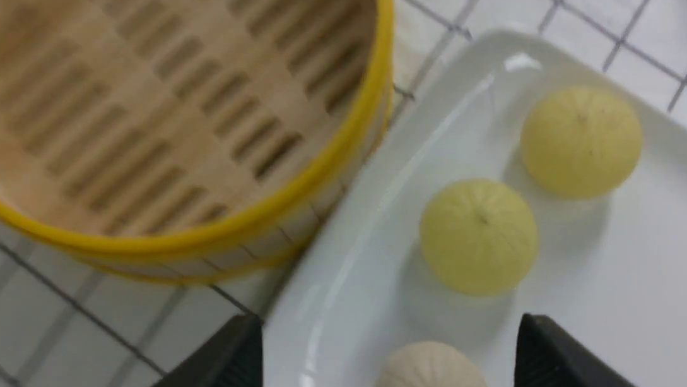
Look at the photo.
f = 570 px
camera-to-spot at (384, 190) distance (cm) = 28.9
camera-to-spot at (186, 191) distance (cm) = 27.0
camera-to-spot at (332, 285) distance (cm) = 27.9
